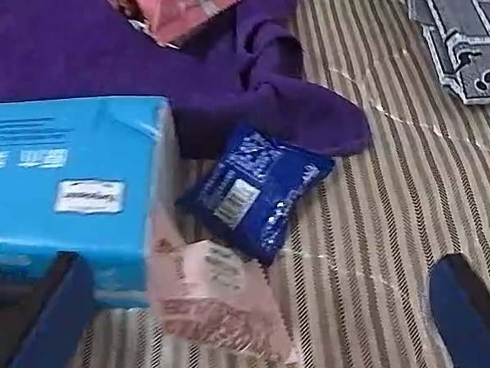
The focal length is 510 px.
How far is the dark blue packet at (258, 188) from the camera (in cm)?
24.9
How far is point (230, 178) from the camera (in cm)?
24.5
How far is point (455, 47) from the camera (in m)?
0.296
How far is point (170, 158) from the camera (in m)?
0.235
